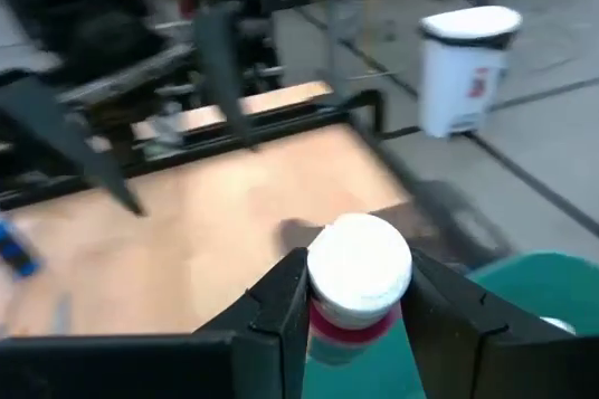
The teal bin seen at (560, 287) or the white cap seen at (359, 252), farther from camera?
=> teal bin
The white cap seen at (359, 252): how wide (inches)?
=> 1.1
